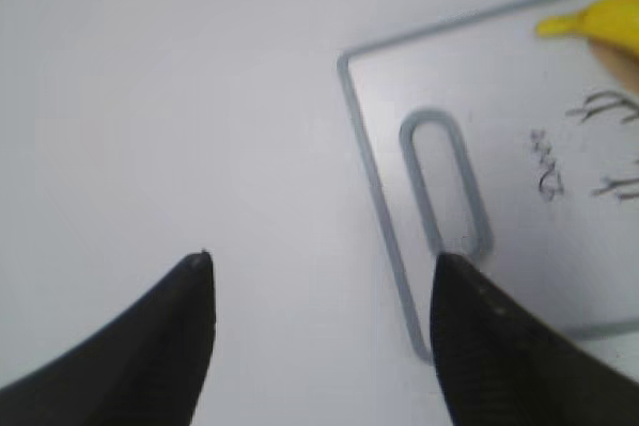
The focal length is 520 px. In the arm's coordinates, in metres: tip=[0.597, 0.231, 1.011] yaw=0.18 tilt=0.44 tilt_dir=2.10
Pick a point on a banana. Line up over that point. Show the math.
Banana: at (616, 20)
Spot straight below the gripper: (371, 219)
Gap right in the image ~ 0.146 m
Gap up in the image ~ 0.124 m
Image right, in the arm's axes = (cos(yaw), sin(yaw)) = (cos(0.18), sin(0.18)) = (0.984, 0.179)
Image up, in the arm's axes = (-sin(yaw), cos(yaw)) = (-0.179, 0.984)
Move = gap right * image right + gap up * image up = 0.146 * (0.984, 0.179) + 0.124 * (-0.179, 0.984) = (0.121, 0.148) m
Target = tip + move = (0.597, 0.231) + (0.121, 0.148) = (0.718, 0.379) m
Distance to move = sqrt(0.121**2 + 0.148**2) = 0.191 m
Lined up before the move (within 0.02 m)? 0.191 >= 0.02, so no
